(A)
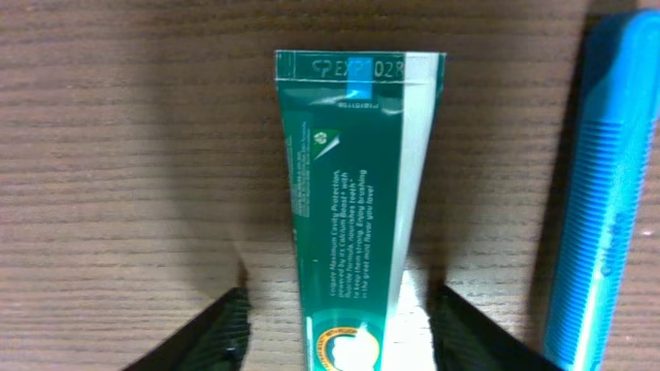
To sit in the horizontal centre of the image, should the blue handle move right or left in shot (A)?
left
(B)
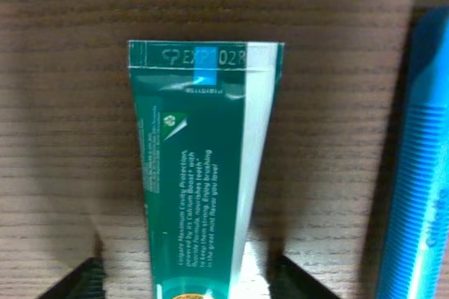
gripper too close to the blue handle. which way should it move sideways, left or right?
left
